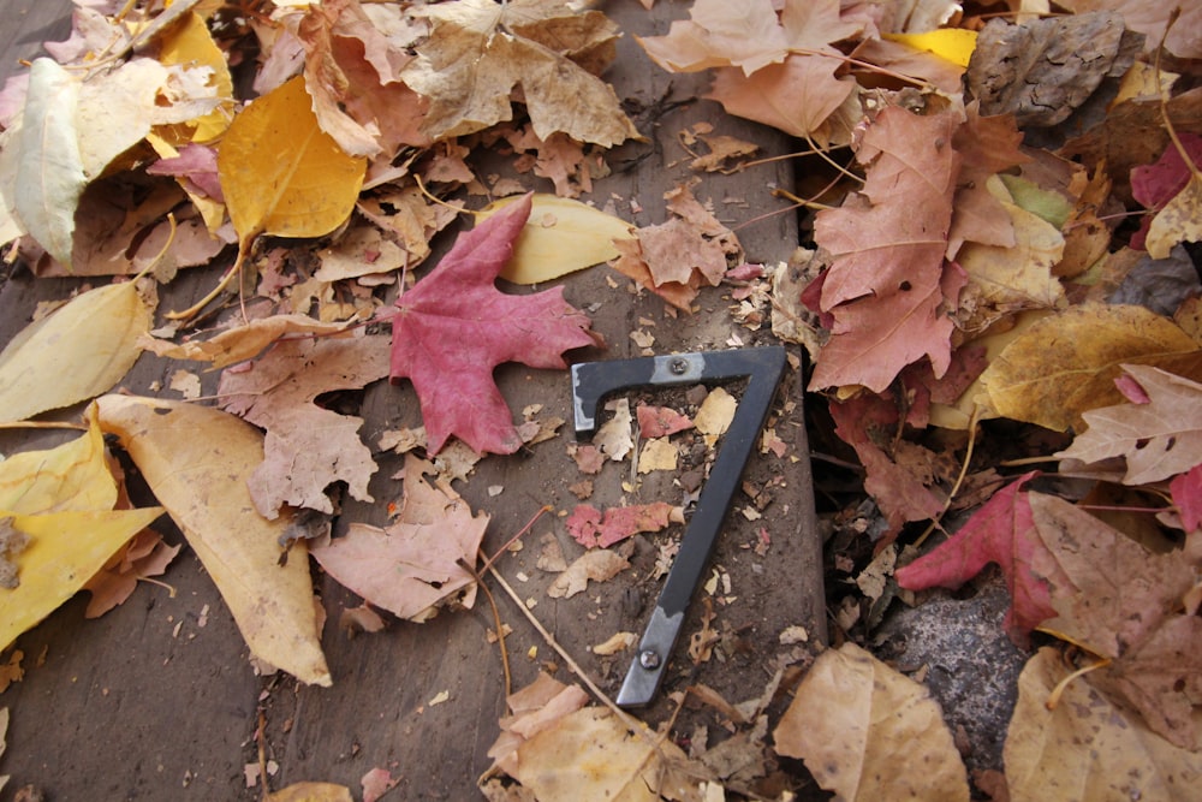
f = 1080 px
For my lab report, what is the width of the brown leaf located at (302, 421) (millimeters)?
The brown leaf located at (302, 421): about 49 millimeters.
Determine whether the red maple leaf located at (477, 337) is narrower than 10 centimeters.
Yes
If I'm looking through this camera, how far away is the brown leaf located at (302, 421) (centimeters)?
That's 31.1 centimeters.
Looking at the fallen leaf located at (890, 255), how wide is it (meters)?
About 0.042 meters, judging by the image.
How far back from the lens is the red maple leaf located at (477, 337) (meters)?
The red maple leaf located at (477, 337) sits about 0.316 meters away.
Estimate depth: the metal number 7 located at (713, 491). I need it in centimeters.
Depth: 29.2 centimeters.
